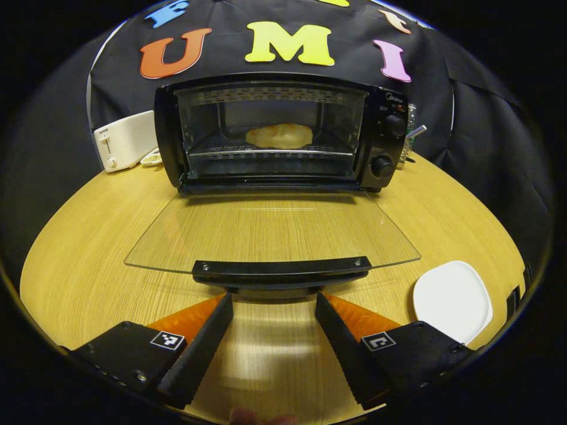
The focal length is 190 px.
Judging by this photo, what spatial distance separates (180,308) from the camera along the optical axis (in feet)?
0.395

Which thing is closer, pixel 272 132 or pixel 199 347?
pixel 199 347

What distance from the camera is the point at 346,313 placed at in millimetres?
101

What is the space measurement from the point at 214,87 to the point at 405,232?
31.0 cm

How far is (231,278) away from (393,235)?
0.621 ft

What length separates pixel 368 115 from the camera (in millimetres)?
186

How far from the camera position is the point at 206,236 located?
0.192m

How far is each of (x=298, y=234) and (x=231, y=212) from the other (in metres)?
0.089

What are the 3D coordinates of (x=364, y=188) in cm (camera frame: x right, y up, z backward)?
(11.8, 4.0, -25.6)

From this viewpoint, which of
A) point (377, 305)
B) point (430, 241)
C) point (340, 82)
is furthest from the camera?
point (430, 241)

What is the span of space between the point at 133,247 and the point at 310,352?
21.9 centimetres

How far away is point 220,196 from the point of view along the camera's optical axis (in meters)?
0.253

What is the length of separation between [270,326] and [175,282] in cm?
9.6

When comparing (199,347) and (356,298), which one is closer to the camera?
(199,347)

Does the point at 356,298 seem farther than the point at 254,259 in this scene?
No

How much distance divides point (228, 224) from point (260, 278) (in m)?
0.111

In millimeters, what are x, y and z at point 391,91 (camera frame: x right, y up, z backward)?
(132, 167, -154)

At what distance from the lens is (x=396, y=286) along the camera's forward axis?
14.2 centimetres

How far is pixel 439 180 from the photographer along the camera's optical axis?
0.345 metres

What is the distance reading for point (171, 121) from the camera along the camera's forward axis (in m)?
0.177

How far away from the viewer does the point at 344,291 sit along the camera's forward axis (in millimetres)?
143

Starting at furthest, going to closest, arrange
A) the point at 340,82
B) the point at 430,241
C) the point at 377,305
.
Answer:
the point at 430,241
the point at 340,82
the point at 377,305

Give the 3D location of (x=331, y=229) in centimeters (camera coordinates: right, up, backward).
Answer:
(5.3, -2.2, -20.6)
